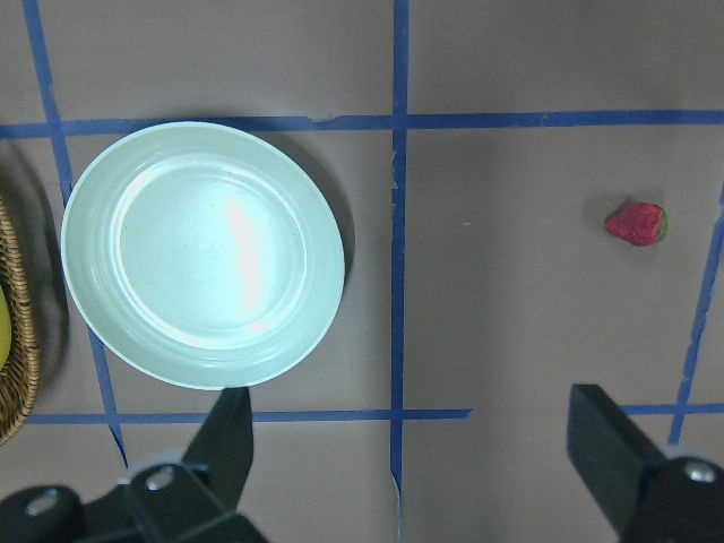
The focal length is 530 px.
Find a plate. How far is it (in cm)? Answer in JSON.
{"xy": [201, 253], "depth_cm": 38.6}
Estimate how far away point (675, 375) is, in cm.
43.1
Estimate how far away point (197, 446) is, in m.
0.113
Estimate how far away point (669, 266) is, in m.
0.400
